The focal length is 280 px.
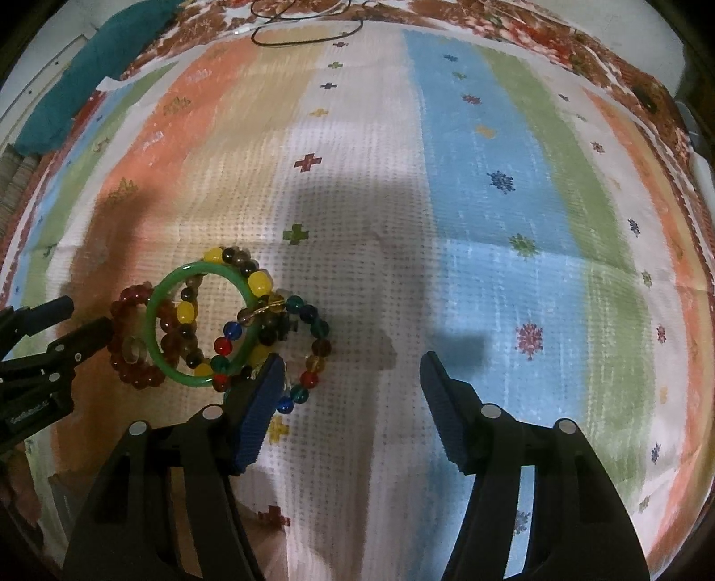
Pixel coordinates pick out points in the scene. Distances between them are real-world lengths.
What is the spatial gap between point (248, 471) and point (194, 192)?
0.636 ft

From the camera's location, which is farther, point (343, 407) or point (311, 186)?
point (311, 186)

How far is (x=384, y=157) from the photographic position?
17.7 cm

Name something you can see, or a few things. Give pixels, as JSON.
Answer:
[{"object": "bangle", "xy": [154, 312]}, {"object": "multicoloured bracelet", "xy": [313, 357]}]

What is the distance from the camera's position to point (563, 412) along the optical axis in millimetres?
123

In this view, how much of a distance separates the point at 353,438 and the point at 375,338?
0.174 ft

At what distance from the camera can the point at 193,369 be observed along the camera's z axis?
13.6 centimetres

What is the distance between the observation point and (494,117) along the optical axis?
19.9 centimetres

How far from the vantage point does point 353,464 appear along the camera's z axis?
0.119 metres

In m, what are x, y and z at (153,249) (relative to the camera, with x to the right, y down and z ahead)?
(-0.149, -0.032, 0.160)

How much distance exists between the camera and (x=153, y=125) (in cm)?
20.8

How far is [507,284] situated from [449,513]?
5.34 inches

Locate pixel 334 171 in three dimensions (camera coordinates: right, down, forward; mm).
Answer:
(-15, -82, 174)

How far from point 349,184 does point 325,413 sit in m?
0.137

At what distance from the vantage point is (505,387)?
12.9 cm

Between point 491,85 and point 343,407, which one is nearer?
point 343,407

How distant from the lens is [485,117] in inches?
7.78

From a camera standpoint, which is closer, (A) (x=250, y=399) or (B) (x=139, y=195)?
(A) (x=250, y=399)
